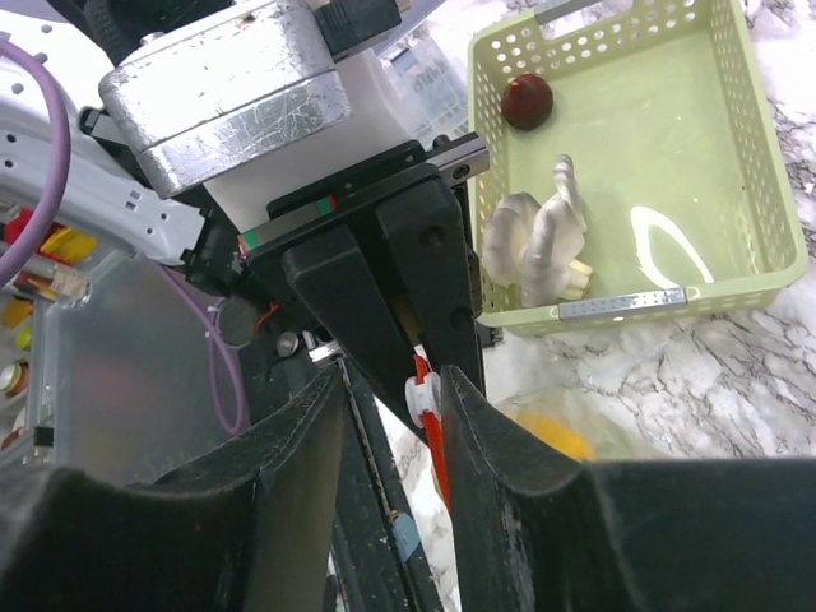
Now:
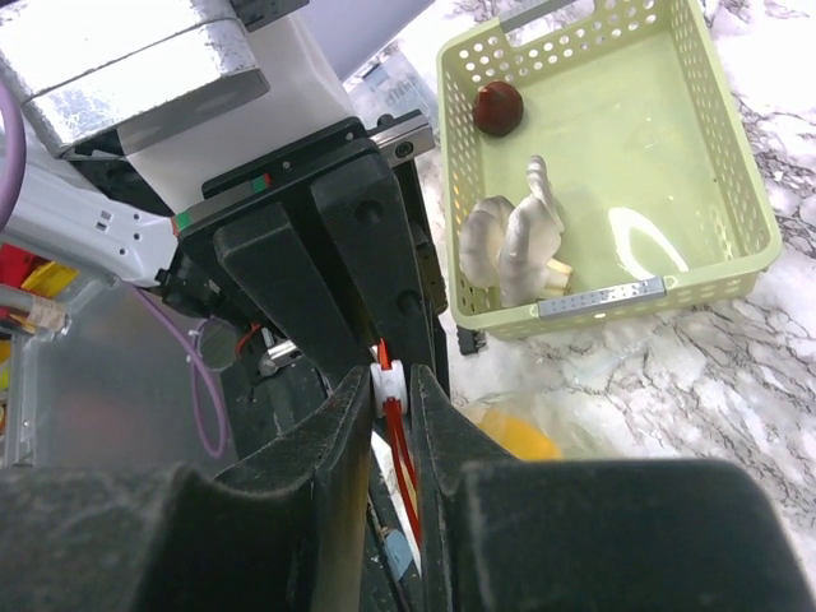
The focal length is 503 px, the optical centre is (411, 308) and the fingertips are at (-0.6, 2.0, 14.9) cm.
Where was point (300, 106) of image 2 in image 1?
[367, 132]
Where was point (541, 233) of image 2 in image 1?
[565, 235]
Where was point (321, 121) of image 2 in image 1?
[384, 145]
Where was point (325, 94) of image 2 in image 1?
[390, 119]
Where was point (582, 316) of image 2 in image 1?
[600, 319]
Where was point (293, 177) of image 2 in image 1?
[359, 201]
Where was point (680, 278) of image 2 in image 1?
[702, 289]
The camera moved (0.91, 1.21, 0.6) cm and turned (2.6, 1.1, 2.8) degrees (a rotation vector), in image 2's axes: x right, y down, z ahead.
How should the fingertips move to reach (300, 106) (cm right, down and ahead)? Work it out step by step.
Match in image 1: (367, 132)
Lens distortion: small
Without the rotation = (367, 132) rotated by (-2.6, -1.1, -2.8) degrees = (350, 159)
Disparity in y = 159 - 106 = 53 px
Pixels from centre = 159 - 308 = -149 px
Depth = (focal length · move down - pixels from centre · move ahead) / disparity = (503 · 1.21 - (-149) · 0.6) / 53 = (608.63 - (-89.4)) / 53 = 698.03 / 53 = 13.2 cm
Right of the camera = (x - centre x) · depth / focal length = (300 - 411) · 13.2 / 503 = -2.9 cm
Down from the camera = (y - centre y) · depth / focal length = (106 - 308) · 13.2 / 503 = -5.3 cm
Offset = (right, down, depth) - fingertips = (-2.9, -5.3, 13.2) - (-0.6, 2.0, 14.9) = (-2.3, -7.3, -1.7) cm
Is that point where the fingertips would close? no
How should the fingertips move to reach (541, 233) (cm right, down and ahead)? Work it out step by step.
Match in image 1: (565, 235)
Lens distortion: small
Without the rotation = (565, 235) rotated by (-2.6, -1.1, -2.8) degrees = (550, 251)
Disparity in y = 251 - 233 = 18 px
Pixels from centre = 251 - 308 = -57 px
Depth = (focal length · move down - pixels from centre · move ahead) / disparity = (503 · 1.21 - (-57) · 0.6) / 18 = (608.63 - (-34.2)) / 18 = 642.83 / 18 = 35.7 cm
Right of the camera = (x - centre x) · depth / focal length = (541 - 411) · 35.7 / 503 = 9.2 cm
Down from the camera = (y - centre y) · depth / focal length = (233 - 308) · 35.7 / 503 = -5.3 cm
Offset = (right, down, depth) - fingertips = (9.2, -5.3, 35.7) - (-0.6, 2.0, 14.9) = (9.8, -7.3, 20.8) cm
Is that point where the fingertips would close? no
